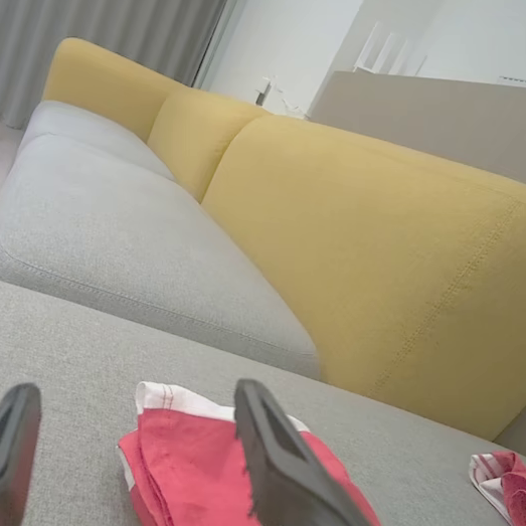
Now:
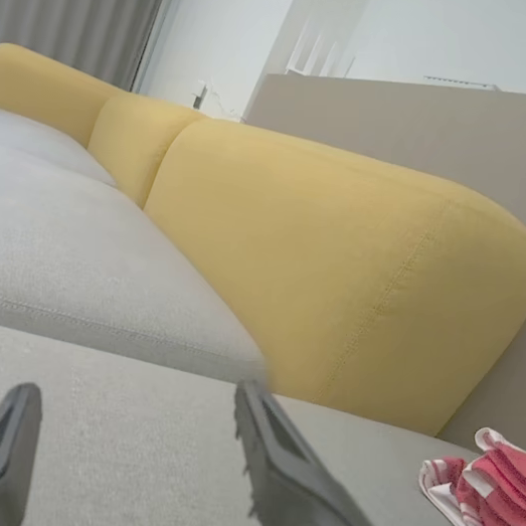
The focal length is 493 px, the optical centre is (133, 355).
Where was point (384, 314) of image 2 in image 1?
[445, 313]
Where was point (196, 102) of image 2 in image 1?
[259, 98]
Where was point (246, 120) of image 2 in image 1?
[310, 117]
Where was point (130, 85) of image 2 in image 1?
[192, 81]
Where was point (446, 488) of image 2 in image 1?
[497, 482]
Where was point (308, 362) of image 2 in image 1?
[362, 358]
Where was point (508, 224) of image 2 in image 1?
out of view
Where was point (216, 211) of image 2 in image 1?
[276, 207]
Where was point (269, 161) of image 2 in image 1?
[332, 158]
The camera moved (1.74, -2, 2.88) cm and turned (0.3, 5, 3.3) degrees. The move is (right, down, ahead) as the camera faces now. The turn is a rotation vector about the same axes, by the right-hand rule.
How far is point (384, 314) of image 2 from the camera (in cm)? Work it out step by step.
In image 1: (445, 313)
Lens distortion: small
With the camera's turn undone = (445, 313) rotated by (-0.3, -5, -3.3) degrees = (385, 302)
Shift in y = 302 − 314 = -12 px
Pixels from centre = 302 − 355 = -53 px
Depth = (focal length × move down − pixels from centre × move ahead) / shift = (493 × (-2) − (-53) × 2.88) / (-12) = (-986 − (-152.64)) / (-12) = -833.36 / (-12) = 69.4 cm
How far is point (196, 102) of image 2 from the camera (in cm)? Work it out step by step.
In image 1: (259, 98)
Lens distortion: small
With the camera's turn undone = (259, 98) rotated by (-0.3, -5, -3.3) degrees = (199, 100)
Shift in x = 199 − 196 = 3 px, too small to triangulate
Estimated depth ≈ 225.0 cm
